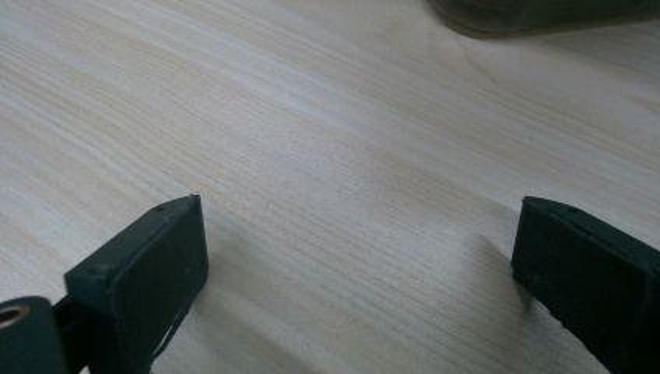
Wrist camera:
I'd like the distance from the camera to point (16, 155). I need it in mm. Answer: That's 117 mm.
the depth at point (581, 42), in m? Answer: That's 0.143 m.
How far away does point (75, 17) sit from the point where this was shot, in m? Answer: 0.151 m or so.
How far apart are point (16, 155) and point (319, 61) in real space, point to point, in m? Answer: Best guess: 0.114 m.
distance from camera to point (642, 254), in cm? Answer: Close to 6.0 cm.
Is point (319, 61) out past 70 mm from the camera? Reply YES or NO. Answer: YES.
